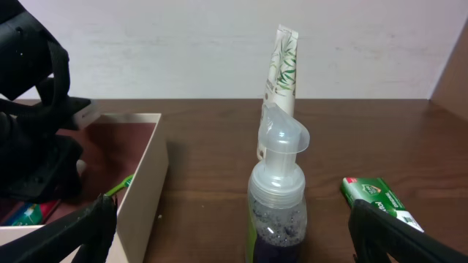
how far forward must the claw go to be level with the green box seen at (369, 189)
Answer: 0.172 metres
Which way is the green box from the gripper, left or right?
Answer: right
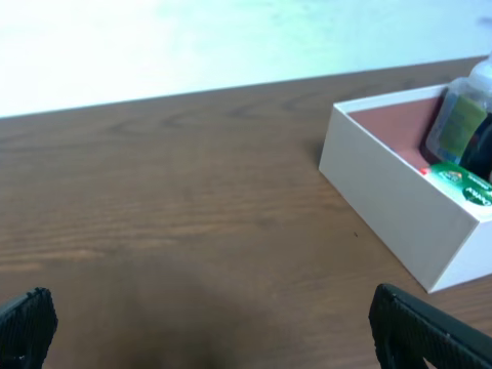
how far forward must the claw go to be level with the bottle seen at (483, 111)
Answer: 0.275 metres
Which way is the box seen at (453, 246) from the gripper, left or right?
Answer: right
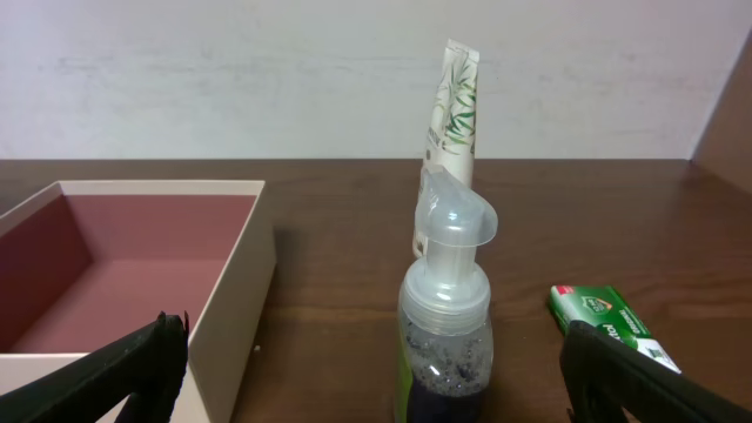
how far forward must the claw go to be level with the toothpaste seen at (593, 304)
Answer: 0.172 metres
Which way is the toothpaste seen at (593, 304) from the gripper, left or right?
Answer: right
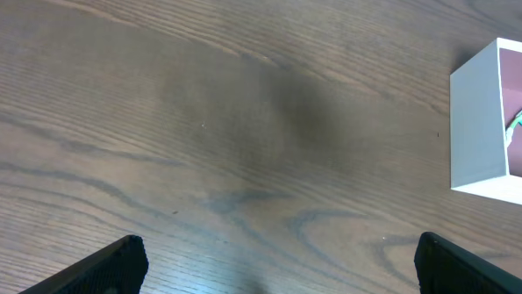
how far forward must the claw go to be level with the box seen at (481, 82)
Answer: 0.307 metres
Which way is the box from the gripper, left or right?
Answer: right
